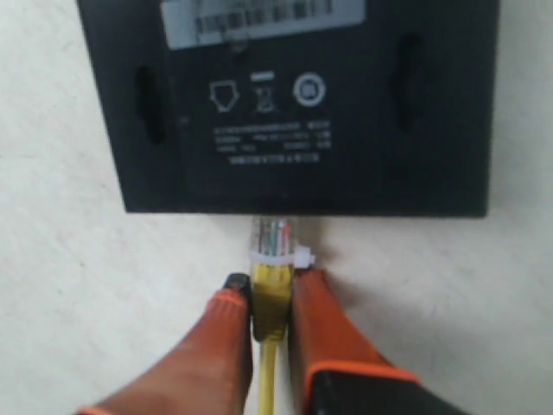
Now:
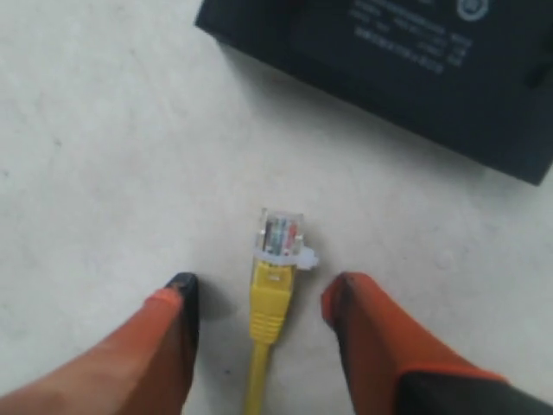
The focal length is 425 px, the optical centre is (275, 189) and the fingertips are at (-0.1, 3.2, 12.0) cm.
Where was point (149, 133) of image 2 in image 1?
[137, 244]
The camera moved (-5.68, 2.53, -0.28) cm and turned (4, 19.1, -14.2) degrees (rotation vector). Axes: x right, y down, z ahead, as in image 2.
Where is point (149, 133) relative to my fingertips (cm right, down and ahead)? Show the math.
Same point in image 1: (137, 244)
Lens distortion: small
Without the rotation = (137, 244) rotated by (-4, -19.1, 14.2) degrees = (-64, 225)
Parallax in x = -64 - 149 = -213 px
Pixels from centre = -64 - 275 = -339 px
Depth = (focal length * move right - pixels from centre * move ahead) / parallax = (425 * (-5.68) - (-339) * (-0.28)) / (-213) = (-2414 - 94.92) / (-213) = -2508.92 / (-213) = 11.8 cm
Right of the camera = (x - centre x) * depth / focal length = (149 - 275) * 11.8 / 425 = -3.5 cm
Down from the camera = (y - centre y) * depth / focal length = (133 - 189) * 11.8 / 425 = -1.6 cm
Offset = (right, down, depth) - fingertips = (-3.5, -1.6, 11.8) - (-0.1, 3.2, 12.0) = (-3.4, -4.8, -0.2) cm
Would the fingertips close on that exact spot? no
